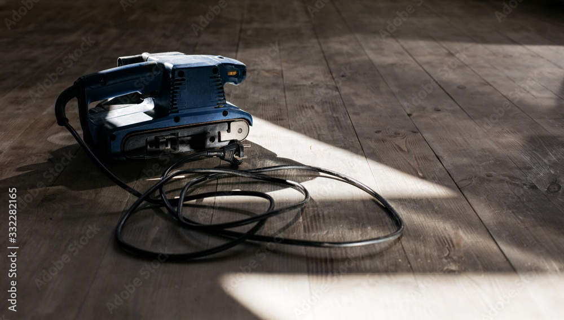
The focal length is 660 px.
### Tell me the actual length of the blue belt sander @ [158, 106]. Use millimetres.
341 mm.

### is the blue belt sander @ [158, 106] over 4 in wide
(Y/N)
Y.

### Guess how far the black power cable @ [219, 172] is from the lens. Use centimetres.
109.8 cm.

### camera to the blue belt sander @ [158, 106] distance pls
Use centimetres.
118.5 cm.

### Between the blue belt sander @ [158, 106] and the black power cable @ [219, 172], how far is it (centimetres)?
18.7 cm.

